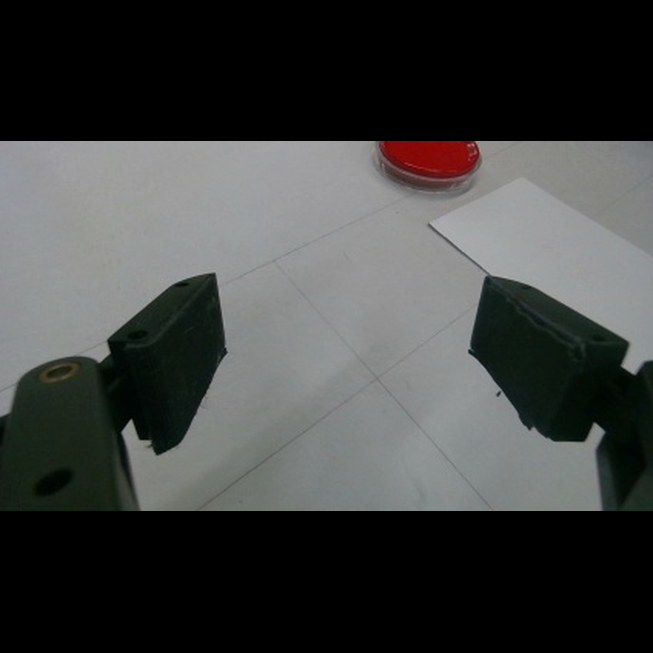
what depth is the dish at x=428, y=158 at ~0.241 m.
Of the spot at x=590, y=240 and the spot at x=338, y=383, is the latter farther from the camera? No.
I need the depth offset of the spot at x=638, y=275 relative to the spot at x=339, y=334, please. ~0.036 m.
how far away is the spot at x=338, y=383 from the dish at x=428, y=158 ~0.185 m.
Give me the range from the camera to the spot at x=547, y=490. ~0.135 m.
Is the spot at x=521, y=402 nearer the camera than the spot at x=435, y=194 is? Yes.
